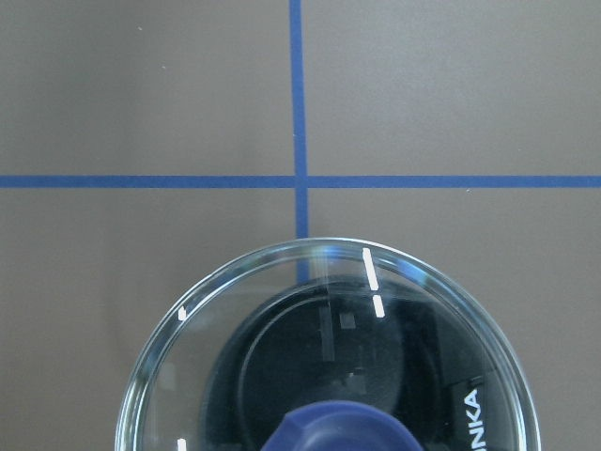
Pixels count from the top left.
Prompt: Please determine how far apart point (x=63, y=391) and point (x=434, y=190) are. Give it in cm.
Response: 32.0

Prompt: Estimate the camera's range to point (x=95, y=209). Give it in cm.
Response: 33.8

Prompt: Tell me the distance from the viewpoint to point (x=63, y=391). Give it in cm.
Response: 31.9

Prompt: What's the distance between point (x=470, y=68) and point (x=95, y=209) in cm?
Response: 32.4

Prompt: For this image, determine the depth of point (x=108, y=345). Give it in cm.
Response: 32.4

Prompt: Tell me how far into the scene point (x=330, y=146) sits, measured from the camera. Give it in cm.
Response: 35.0

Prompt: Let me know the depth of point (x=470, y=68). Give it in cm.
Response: 36.2

